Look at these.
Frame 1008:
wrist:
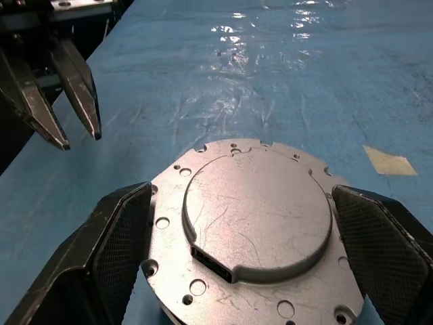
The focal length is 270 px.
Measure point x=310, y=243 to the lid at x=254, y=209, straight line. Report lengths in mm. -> 21 mm
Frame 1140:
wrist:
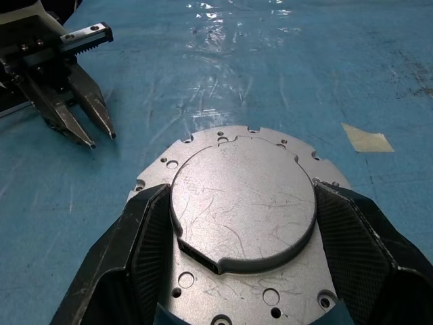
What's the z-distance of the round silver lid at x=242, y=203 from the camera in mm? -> 94 mm
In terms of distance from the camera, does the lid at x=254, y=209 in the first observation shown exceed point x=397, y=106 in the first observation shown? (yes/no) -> no
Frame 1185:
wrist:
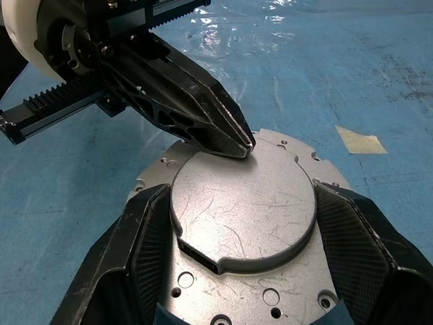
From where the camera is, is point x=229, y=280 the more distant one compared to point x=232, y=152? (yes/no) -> no
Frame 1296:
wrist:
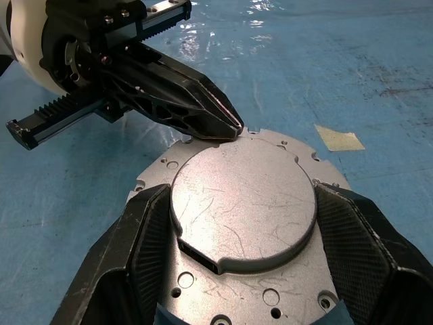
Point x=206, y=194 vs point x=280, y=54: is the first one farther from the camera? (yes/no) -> no
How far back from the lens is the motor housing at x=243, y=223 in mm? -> 91 mm
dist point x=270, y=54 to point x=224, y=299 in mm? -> 267 mm
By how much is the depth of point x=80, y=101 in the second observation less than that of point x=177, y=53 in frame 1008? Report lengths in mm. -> 147 mm
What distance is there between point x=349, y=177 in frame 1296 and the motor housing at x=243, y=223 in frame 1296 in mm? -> 105 mm
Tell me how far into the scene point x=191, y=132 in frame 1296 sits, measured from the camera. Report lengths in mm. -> 127 mm
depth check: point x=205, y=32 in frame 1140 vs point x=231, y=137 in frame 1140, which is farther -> point x=205, y=32 in frame 1140
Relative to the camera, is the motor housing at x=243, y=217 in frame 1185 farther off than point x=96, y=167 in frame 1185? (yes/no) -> no
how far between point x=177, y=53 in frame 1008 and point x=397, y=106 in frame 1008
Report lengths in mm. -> 250 mm
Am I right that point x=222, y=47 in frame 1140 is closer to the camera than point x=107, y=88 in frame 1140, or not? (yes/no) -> no
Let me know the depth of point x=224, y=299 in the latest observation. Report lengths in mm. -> 78 mm
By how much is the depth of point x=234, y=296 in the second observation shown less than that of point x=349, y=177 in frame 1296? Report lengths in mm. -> 88 mm
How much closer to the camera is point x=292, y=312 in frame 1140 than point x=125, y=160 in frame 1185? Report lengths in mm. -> 107 mm
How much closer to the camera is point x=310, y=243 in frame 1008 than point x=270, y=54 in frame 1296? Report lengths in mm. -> 203 mm
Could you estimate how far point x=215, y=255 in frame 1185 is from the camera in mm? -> 82 mm
